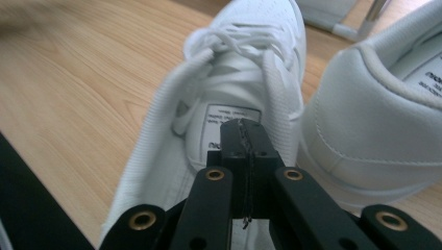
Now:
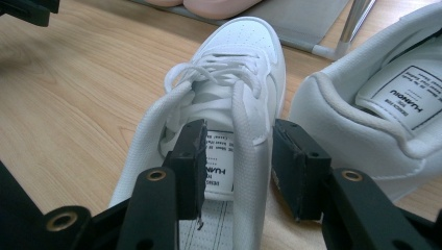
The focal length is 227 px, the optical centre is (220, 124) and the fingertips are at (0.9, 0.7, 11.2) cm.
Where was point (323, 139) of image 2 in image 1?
[362, 117]
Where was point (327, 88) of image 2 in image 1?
[374, 60]
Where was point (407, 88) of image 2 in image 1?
out of view
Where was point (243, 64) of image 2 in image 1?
[268, 34]
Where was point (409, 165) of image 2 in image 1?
out of view
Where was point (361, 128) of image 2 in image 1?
[413, 106]
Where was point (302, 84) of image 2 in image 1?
[338, 58]
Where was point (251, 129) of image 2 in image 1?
[288, 102]
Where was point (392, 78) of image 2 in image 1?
[427, 60]
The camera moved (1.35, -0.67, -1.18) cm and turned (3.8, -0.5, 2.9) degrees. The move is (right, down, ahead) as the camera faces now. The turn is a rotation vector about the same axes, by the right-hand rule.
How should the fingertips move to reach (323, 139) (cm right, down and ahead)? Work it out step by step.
Same point in image 1: (362, 117)
Lens distortion: small
Corrected for the turn = (362, 117) rotated by (-3.8, 0.5, -2.9) degrees = (364, 125)
Shift in x = 364 − 323 = 41 px
Pixels from centre = 364 − 220 = 144 px
Depth = (focal length × move right − pixels from centre × move ahead) ÷ shift = (227 × 1.35 − 144 × (-1.18)) ÷ 41 = (306.45 − (-169.92)) ÷ 41 = 476.37 ÷ 41 = 11.6 cm
Right of the camera = (x − centre x) × depth ÷ focal length = (323 − 220) × 11.6 ÷ 227 = 5.3 cm
Down from the camera = (y − centre y) × depth ÷ focal length = (139 − 124) × 11.6 ÷ 227 = 0.8 cm
Offset = (right, down, depth) − fingertips = (5.3, 0.8, 11.6) − (0.9, 0.7, 11.2) = (4.4, 0.1, 0.4) cm
Is that point where the fingertips would close? maybe
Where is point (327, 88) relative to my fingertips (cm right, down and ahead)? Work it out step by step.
Same point in image 1: (374, 60)
Lens distortion: small
Corrected for the turn = (374, 60) rotated by (-3.8, 0.5, -2.9) degrees = (371, 68)
Shift in x = 371 − 327 = 44 px
Pixels from centre = 371 − 220 = 151 px
Depth = (focal length × move right − pixels from centre × move ahead) ÷ shift = (227 × 1.35 − 151 × (-1.18)) ÷ 44 = (306.45 − (-178.18)) ÷ 44 = 484.63 ÷ 44 = 11.0 cm
Right of the camera = (x − centre x) × depth ÷ focal length = (327 − 220) × 11.0 ÷ 227 = 5.2 cm
Down from the camera = (y − centre y) × depth ÷ focal length = (88 − 124) × 11.0 ÷ 227 = -1.7 cm
Offset = (right, down, depth) − fingertips = (5.2, -1.7, 11.0) − (0.9, 0.7, 11.2) = (4.3, -2.4, -0.2) cm
Is that point where the fingertips would close? no
